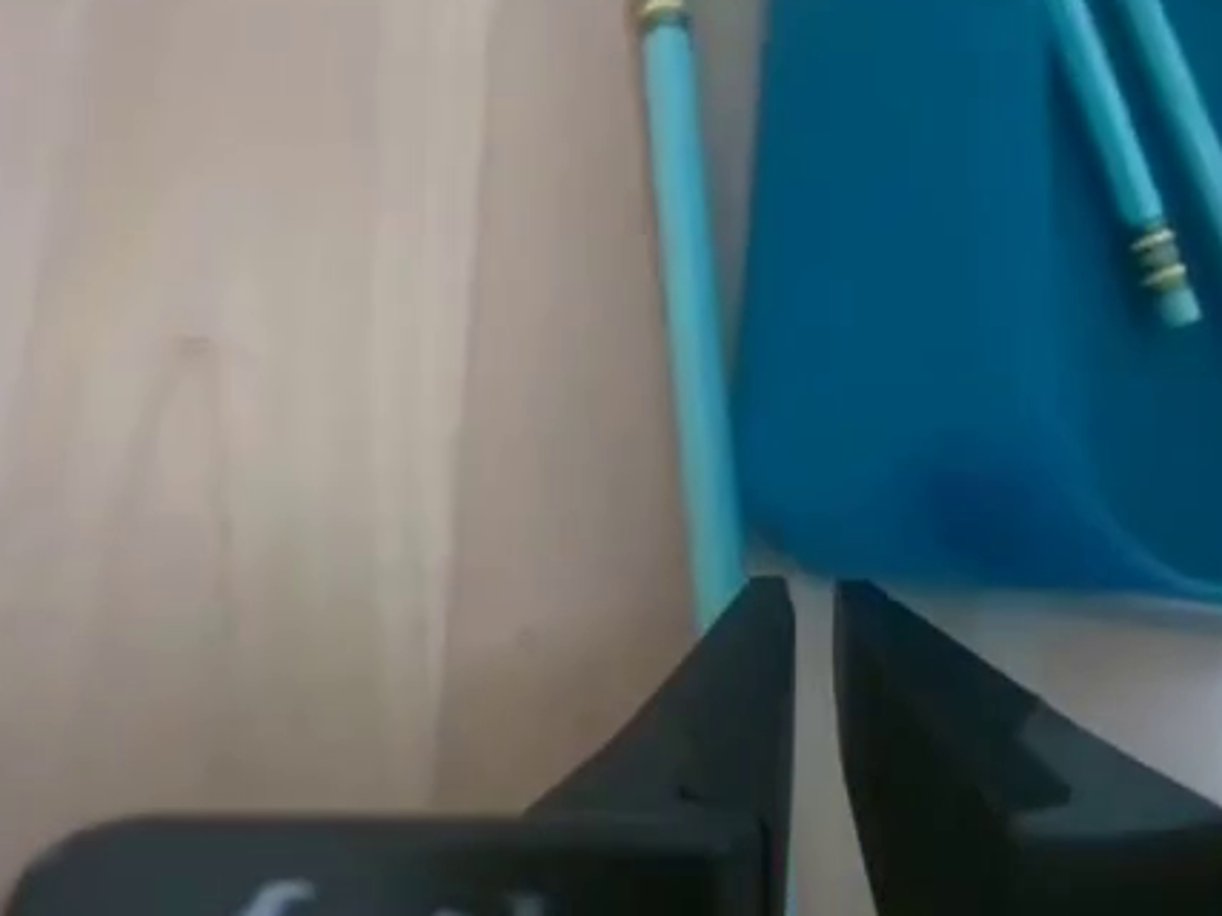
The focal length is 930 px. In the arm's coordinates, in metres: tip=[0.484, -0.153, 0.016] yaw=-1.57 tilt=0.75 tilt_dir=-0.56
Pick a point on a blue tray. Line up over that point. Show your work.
Blue tray: at (1000, 436)
Where the gripper would land: (730, 635)
Gap right in the picture: about 0.002 m
Gap up in the picture: about 0.015 m
Picture right, in the arm's axes = (cos(yaw), sin(yaw)) = (cos(-1.57), sin(-1.57)) = (0.001, -1.000)
Picture up, in the arm's axes = (-sin(yaw), cos(yaw)) = (1.000, 0.001)
Move = gap right * picture right + gap up * picture up = 0.002 * (0.001, -1.000) + 0.015 * (1.000, 0.001) = (0.015, -0.002) m
New position = tip + move = (0.484, -0.153) + (0.015, -0.002) = (0.499, -0.155) m
Length of the move = sqrt(0.015^2 + (-0.002)^2) = 0.015 m
Lined up before moving (within 0.02 m)? 0.015 < 0.02, so yes
